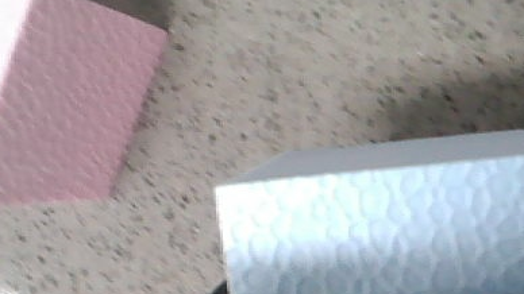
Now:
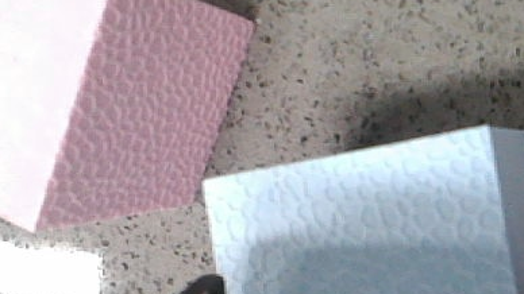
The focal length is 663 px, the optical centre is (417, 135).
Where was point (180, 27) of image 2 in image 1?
[97, 32]
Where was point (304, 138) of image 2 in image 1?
[213, 137]
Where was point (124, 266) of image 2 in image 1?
[40, 259]
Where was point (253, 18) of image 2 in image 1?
[166, 28]
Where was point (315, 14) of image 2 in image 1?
[224, 26]
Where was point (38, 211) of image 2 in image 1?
out of view
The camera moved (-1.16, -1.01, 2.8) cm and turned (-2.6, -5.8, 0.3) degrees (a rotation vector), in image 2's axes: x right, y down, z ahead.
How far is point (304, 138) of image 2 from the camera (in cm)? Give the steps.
In image 1: (213, 137)
Lens distortion: small
Without the rotation = (213, 137) rotated by (2.6, 5.8, -0.3) degrees = (284, 108)
Parallax in y = 108 − 138 = -30 px
Pixels from centre = 108 − 135 = -27 px
Depth = (focal length × move down − pixels from centre × move ahead) / parallax = (663 × (-1.01) − (-27) × 2.8) / (-30) = (-669.63 − (-75.6)) / (-30) = -594.03 / (-30) = 19.8 cm
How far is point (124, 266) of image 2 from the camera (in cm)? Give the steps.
In image 1: (40, 259)
Lens distortion: small
Without the rotation = (40, 259) rotated by (2.6, 5.8, -0.3) degrees = (127, 224)
Parallax in y = 224 − 266 = -42 px
Pixels from centre = 224 − 135 = 89 px
Depth = (focal length × move down − pixels from centre × move ahead) / parallax = (663 × (-1.01) − 89 × 2.8) / (-42) = (-669.63 − 249.2) / (-42) = -918.83 / (-42) = 21.9 cm
